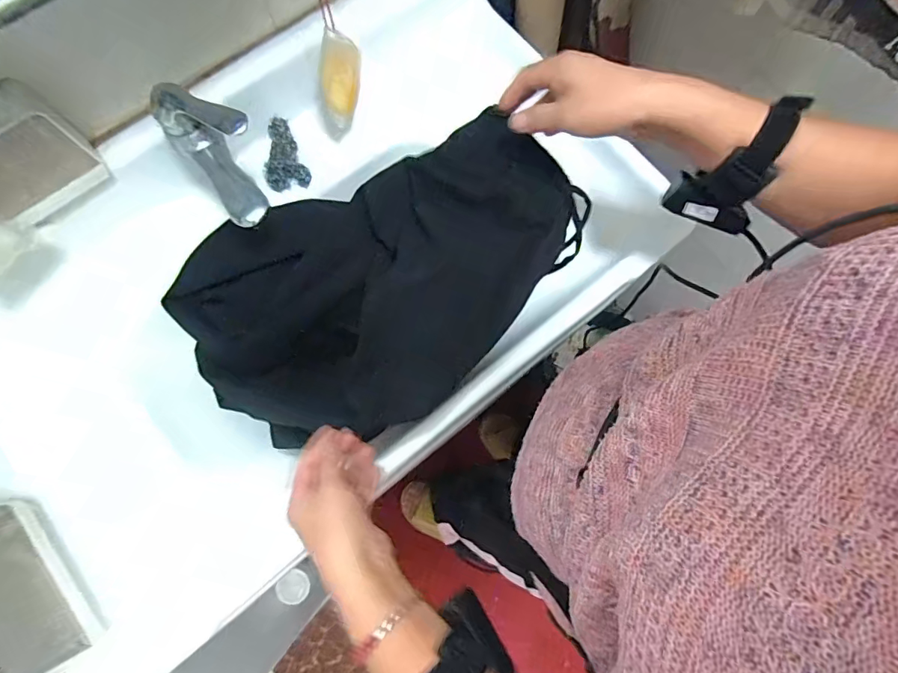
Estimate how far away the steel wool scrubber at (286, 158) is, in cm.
57.7
